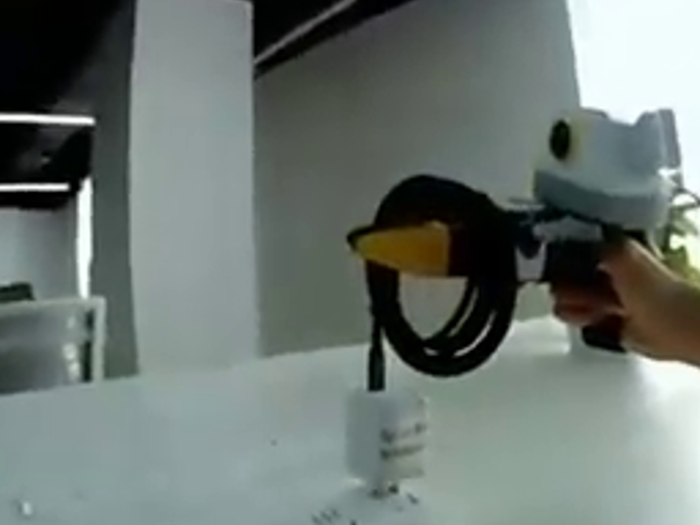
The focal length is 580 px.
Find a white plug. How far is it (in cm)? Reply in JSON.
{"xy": [389, 419], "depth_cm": 29.5}
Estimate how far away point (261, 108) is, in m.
3.91
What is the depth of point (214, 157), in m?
2.78
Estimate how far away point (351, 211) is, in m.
3.30
